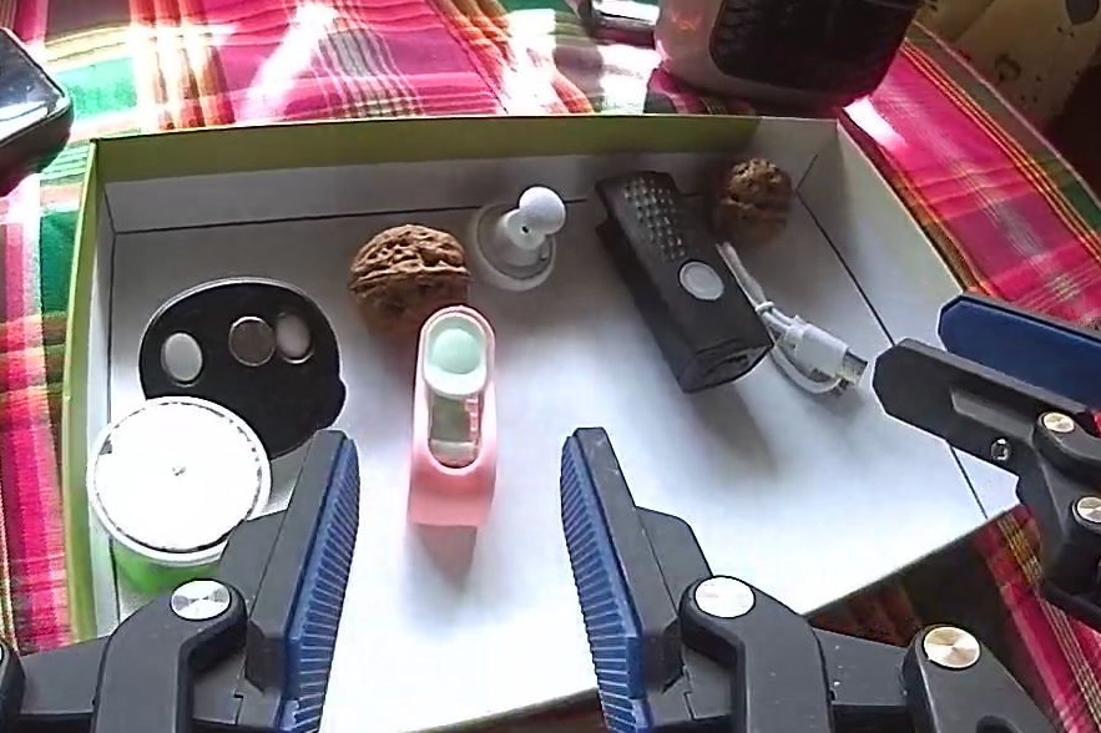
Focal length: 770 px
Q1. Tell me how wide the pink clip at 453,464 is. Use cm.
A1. 1.7 cm.

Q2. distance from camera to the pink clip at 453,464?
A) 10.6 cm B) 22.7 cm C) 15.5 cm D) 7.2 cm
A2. C)

